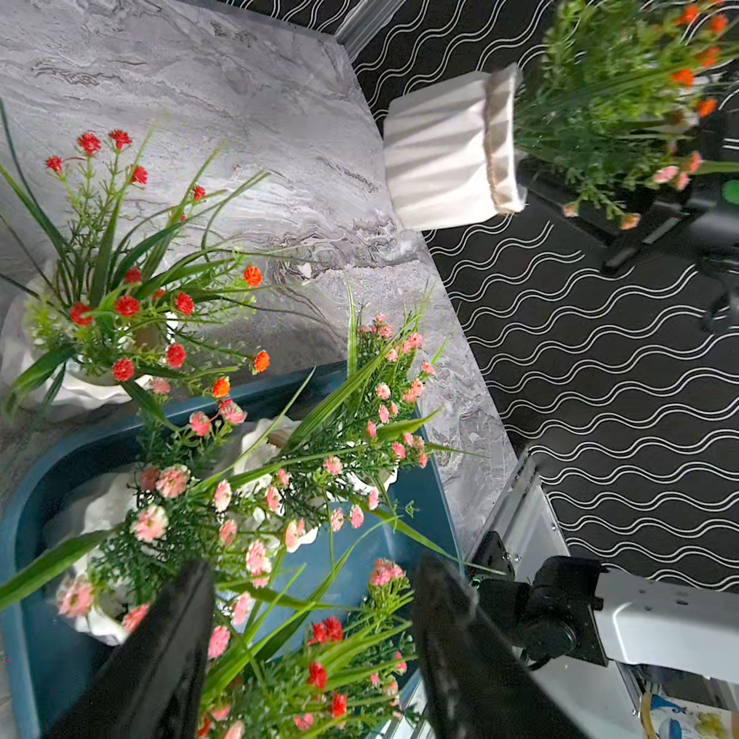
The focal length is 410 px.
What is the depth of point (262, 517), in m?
0.189
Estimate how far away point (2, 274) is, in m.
0.276
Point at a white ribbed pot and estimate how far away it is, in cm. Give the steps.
Location: (450, 124)
Opposite edges: (384, 156), (513, 142)
Size in pixels = √((513 − 384)² + (156 − 142)²) = 130 px
Physical size ≈ 8.3 cm
Depth = focal length × physical size / size in pixels = 410 × 8.3 / 130 = 26.2 cm
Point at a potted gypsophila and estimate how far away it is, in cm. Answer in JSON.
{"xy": [602, 114], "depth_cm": 24.1}
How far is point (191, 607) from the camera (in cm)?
7.1
